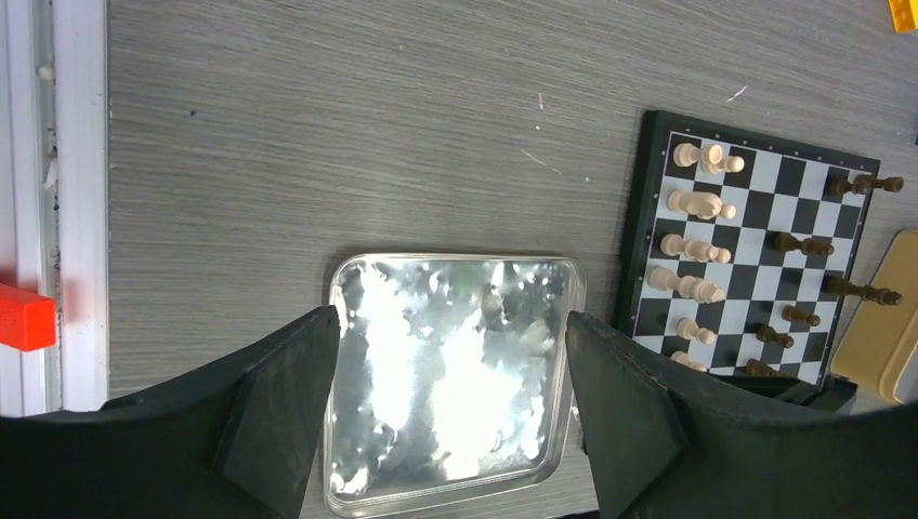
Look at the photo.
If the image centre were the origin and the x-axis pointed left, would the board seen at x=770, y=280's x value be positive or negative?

negative

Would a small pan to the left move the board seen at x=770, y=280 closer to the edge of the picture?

yes

